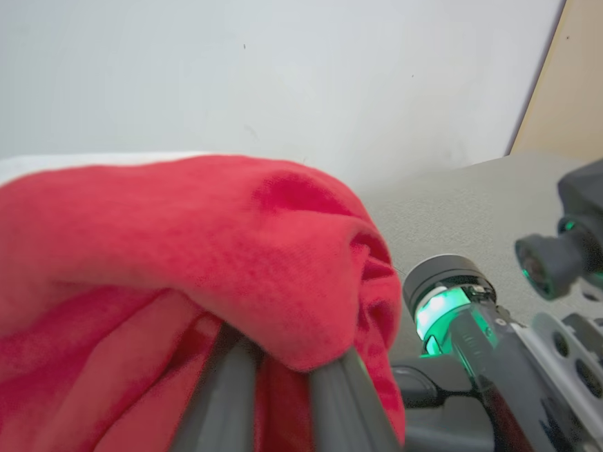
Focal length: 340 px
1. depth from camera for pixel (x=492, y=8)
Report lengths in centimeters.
Somewhere near 112.3 cm.
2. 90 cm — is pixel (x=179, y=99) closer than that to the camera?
Yes
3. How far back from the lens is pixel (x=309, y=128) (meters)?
Looks like 0.850 m.
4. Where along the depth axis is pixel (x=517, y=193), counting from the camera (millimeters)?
It's roughly 753 mm from the lens.
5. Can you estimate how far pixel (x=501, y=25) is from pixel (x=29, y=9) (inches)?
53.7 in
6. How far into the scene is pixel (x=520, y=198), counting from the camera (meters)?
It's about 0.726 m away.
